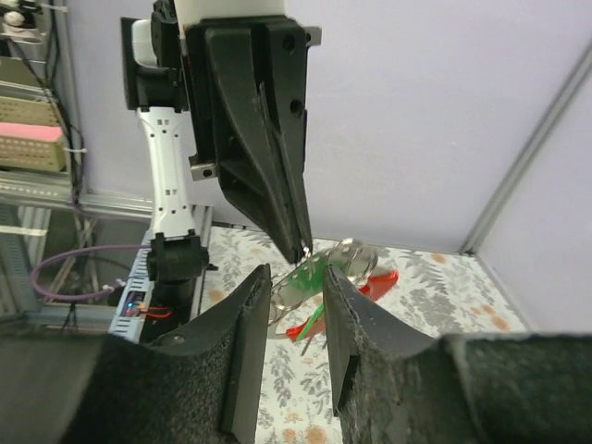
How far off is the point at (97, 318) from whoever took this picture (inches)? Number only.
27.0
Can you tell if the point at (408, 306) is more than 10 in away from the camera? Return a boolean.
true
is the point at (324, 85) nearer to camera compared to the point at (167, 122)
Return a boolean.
false
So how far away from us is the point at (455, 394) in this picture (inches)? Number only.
1.3
